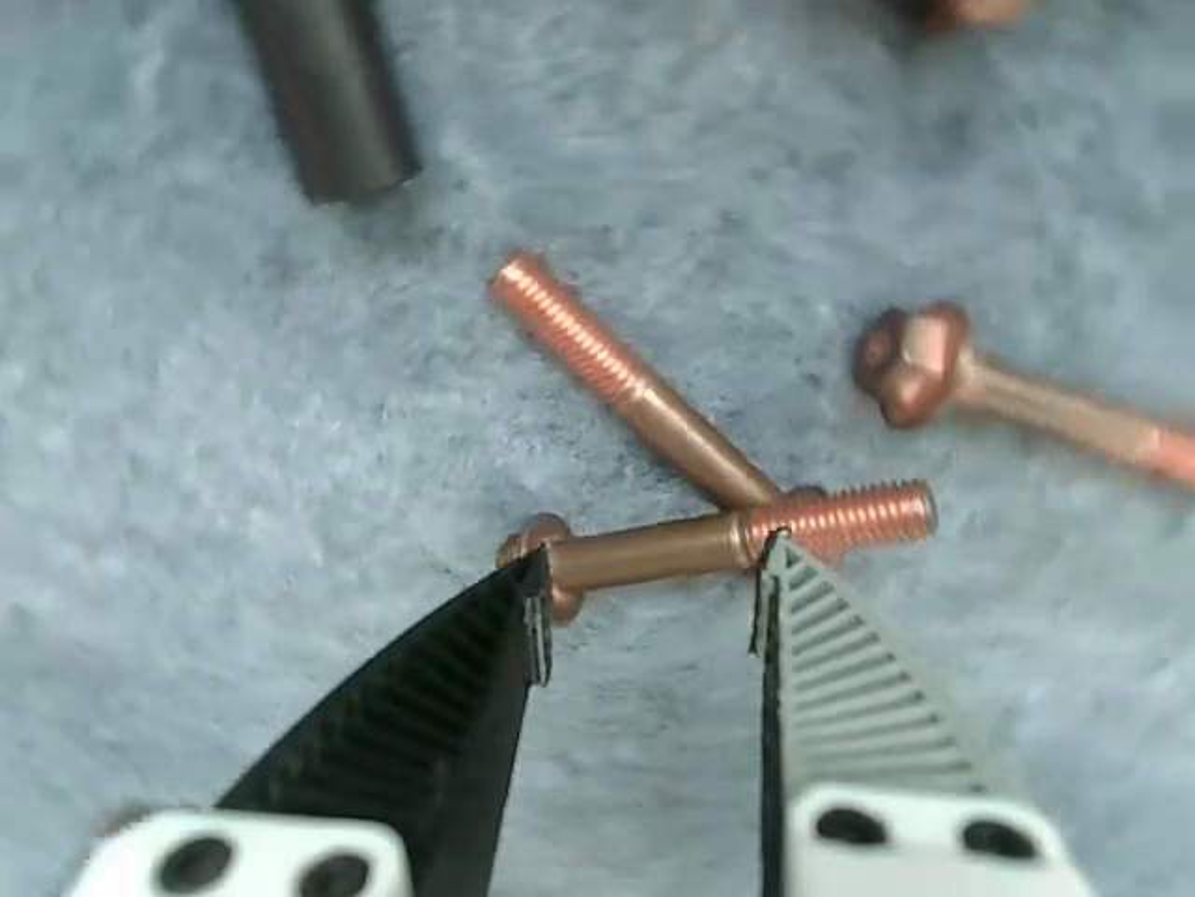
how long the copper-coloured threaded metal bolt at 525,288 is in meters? 0.059 metres
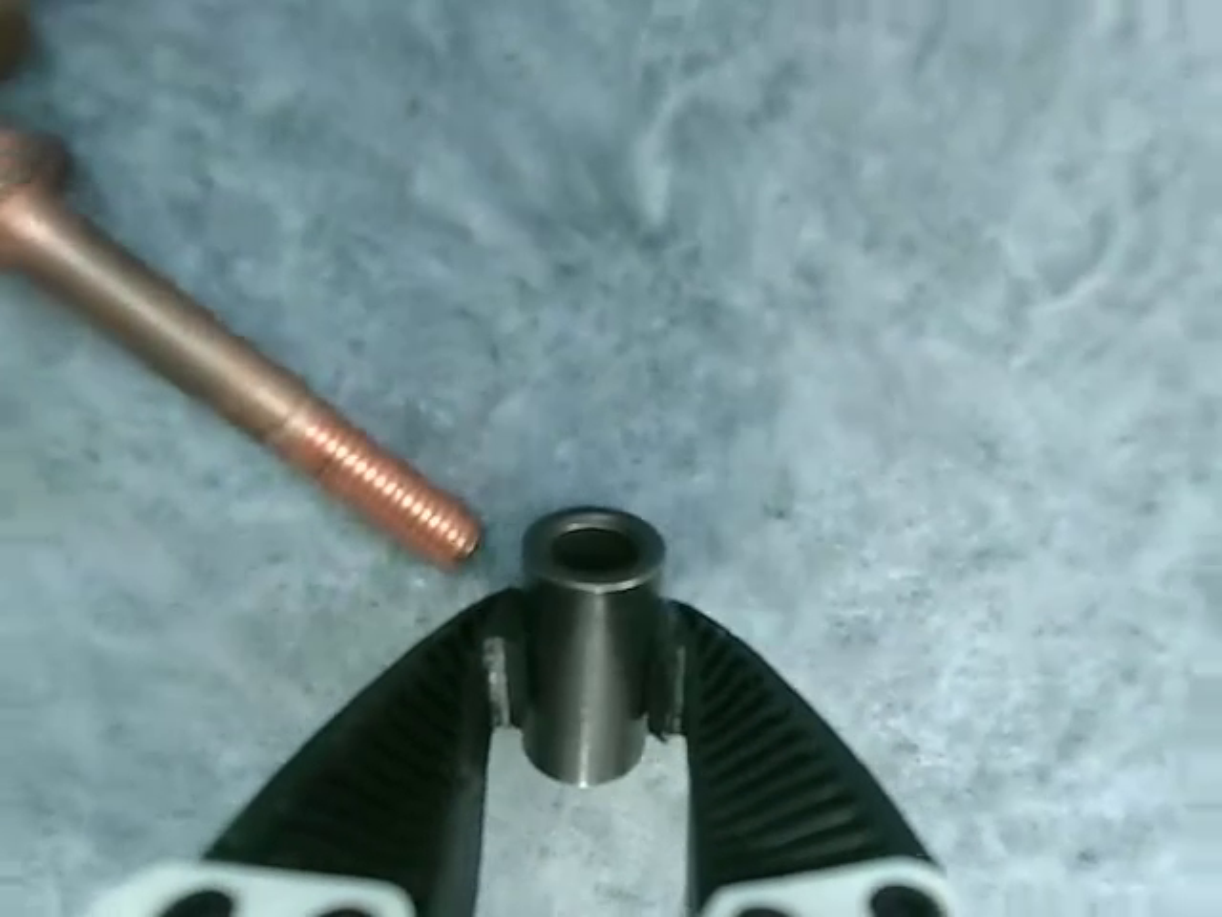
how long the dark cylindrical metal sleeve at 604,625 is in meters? 0.039 metres
